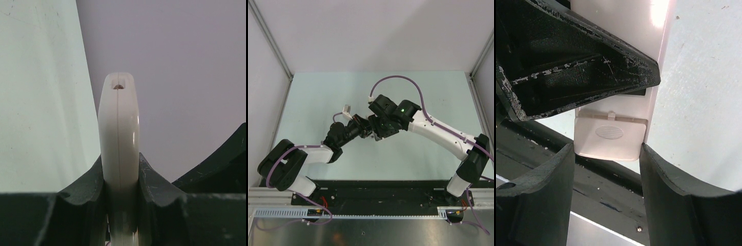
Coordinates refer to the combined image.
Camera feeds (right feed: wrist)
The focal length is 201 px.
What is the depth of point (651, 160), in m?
0.107
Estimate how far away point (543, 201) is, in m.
0.072
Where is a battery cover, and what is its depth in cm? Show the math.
Pixel: (608, 136)
Opposite edges: (574, 136), (641, 143)
Apparent span = √((641 − 574)² + (143 − 136)²) = 67 px
Actual span ≈ 4.7 cm
Depth = focal length × actual span / apparent span = 201 × 4.7 / 67 = 14.1 cm
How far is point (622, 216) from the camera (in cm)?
41.9
